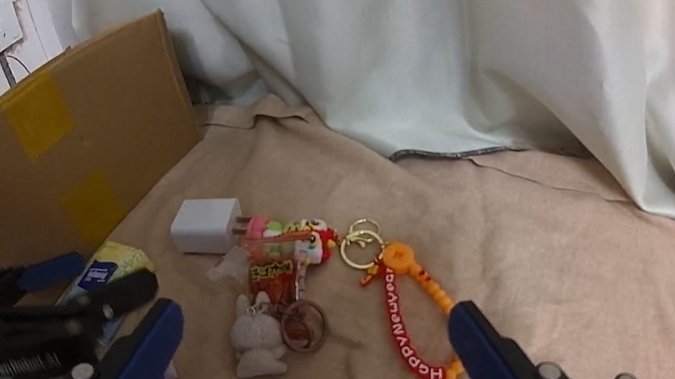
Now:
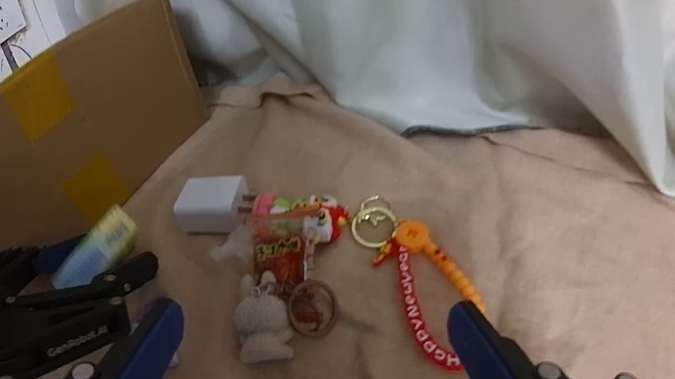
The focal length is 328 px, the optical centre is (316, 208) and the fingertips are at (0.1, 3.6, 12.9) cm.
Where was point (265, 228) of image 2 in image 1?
[259, 250]
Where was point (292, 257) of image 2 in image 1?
[284, 278]
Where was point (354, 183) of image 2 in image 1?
[343, 206]
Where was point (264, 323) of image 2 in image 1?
[259, 340]
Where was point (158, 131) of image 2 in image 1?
[154, 150]
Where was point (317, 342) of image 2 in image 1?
[309, 358]
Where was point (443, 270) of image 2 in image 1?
[427, 290]
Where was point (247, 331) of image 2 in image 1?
[243, 348]
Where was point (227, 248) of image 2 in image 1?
[222, 269]
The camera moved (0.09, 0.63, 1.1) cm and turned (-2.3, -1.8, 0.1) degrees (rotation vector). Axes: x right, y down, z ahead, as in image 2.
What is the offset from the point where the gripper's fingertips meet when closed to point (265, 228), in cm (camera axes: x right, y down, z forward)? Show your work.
Match in image 1: (259, 250)
Lens distortion: small
With the camera's turn undone = (259, 250) rotated by (2.3, 1.8, -0.1) degrees = (270, 237)
Disparity in y = 237 - 228 = 9 px, too small to triangulate
Depth by eye ≈ 19.1 cm
Right of the camera = (x - centre x) · depth / focal length = (265 - 316) · 19.1 / 328 = -3.0 cm
Down from the camera = (y - centre y) · depth / focal length = (228 - 208) · 19.1 / 328 = 1.2 cm
Offset = (right, down, depth) - fingertips = (-3.0, 1.2, 19.1) - (0.1, 3.6, 12.9) = (-3.1, -2.4, 6.2) cm
Is that point where the fingertips would close? no
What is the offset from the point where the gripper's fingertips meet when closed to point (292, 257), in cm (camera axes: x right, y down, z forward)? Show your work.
Match in image 1: (284, 278)
Lens distortion: small
With the camera's turn undone = (284, 278) rotated by (2.3, 1.8, -0.1) degrees = (295, 264)
Disparity in y = 264 - 257 = 7 px, too small to triangulate
Depth by eye ≈ 17.4 cm
Right of the camera = (x - centre x) · depth / focal length = (292 - 316) · 17.4 / 328 = -1.3 cm
Down from the camera = (y - centre y) · depth / focal length = (257 - 208) · 17.4 / 328 = 2.6 cm
Offset = (right, down, depth) - fingertips = (-1.3, 2.6, 17.4) - (0.1, 3.6, 12.9) = (-1.4, -1.0, 4.5) cm
Is that point where the fingertips would close? no
